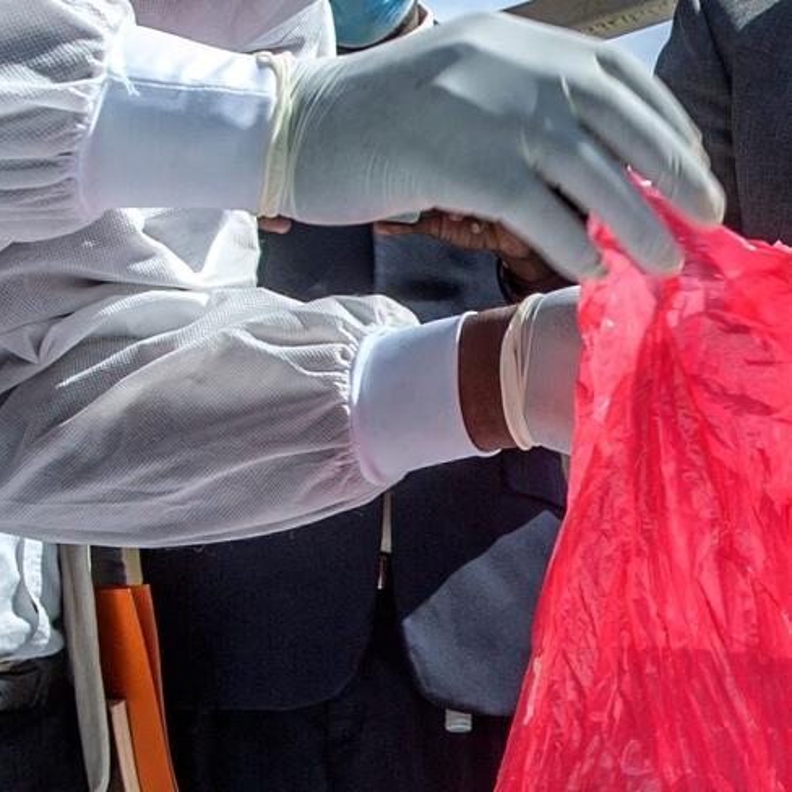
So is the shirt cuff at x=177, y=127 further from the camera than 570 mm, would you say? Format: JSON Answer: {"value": true}
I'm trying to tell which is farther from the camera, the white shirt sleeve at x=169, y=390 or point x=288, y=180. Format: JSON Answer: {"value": "white shirt sleeve at x=169, y=390"}
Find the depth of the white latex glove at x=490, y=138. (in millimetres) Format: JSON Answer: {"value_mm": 830}
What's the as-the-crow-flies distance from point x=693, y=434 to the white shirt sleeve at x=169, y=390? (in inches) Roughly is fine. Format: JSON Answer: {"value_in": 12}
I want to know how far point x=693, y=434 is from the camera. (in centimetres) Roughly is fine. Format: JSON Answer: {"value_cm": 92}
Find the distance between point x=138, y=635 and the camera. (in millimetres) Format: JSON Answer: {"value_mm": 1408}
